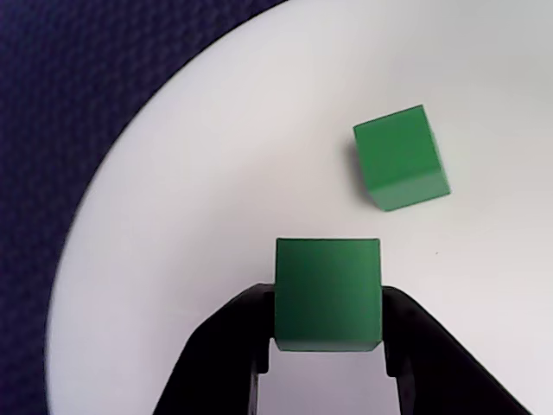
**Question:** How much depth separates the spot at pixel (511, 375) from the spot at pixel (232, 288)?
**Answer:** approximately 0.048 m

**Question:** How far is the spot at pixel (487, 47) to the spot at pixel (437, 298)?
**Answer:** approximately 0.103 m

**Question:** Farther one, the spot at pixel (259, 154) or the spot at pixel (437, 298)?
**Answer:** the spot at pixel (259, 154)

